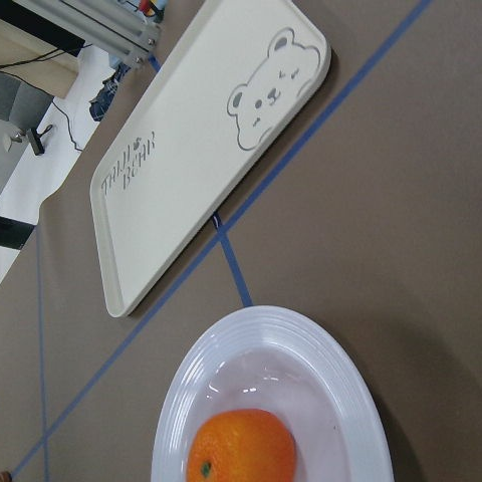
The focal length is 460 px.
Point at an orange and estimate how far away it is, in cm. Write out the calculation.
Location: (240, 446)
Endpoints: (192, 445), (293, 445)
Size in the image = 293 − 192 = 101 px
Physical size ≈ 6.7 cm
Depth = focal length × physical size ÷ size in the image = 460 × 6.7 ÷ 101 = 30.5 cm
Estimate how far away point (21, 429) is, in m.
0.67
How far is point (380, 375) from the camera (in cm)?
29.1
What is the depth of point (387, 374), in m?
0.29
